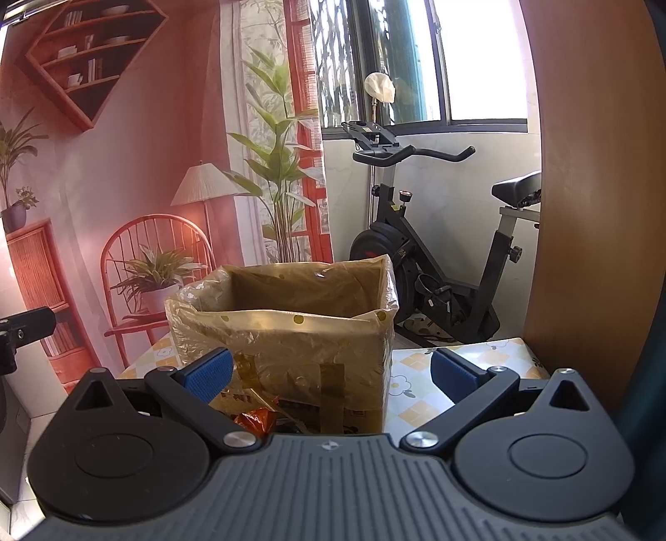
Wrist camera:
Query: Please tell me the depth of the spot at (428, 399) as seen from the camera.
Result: 48.0 cm
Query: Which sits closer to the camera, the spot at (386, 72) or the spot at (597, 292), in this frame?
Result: the spot at (597, 292)
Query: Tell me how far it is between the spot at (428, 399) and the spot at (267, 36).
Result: 124.8 cm
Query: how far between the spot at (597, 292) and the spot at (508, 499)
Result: 58.7 cm
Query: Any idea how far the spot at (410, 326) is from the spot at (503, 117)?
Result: 111.7 cm
